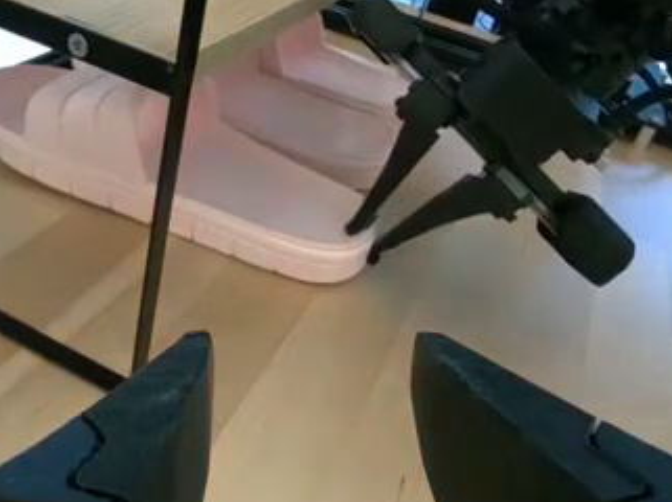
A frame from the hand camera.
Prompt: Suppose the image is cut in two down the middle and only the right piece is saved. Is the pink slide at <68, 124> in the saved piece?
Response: no

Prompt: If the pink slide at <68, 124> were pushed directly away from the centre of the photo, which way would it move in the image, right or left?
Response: left

